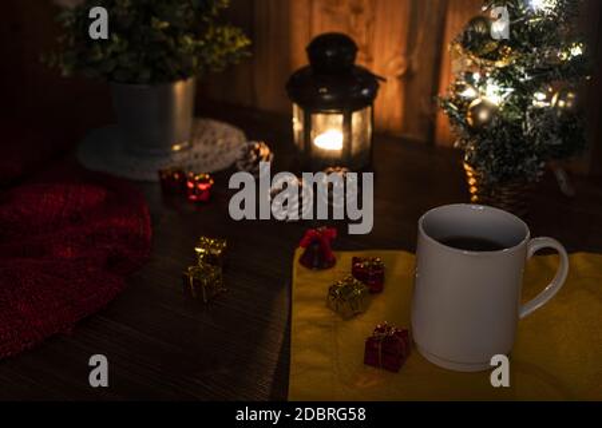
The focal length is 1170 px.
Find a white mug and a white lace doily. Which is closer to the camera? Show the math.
White mug: pixel (474, 285), depth ≈ 94.2 cm
White lace doily: pixel (146, 167), depth ≈ 136.8 cm
Compare the depths: 94.2 < 136.8
Answer: white mug
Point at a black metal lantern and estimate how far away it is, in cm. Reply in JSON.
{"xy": [333, 106], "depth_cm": 128.8}
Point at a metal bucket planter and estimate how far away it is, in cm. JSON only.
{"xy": [155, 115], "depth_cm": 136.9}
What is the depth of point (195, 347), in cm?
103.4
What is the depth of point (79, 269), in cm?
111.4
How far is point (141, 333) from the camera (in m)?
1.05
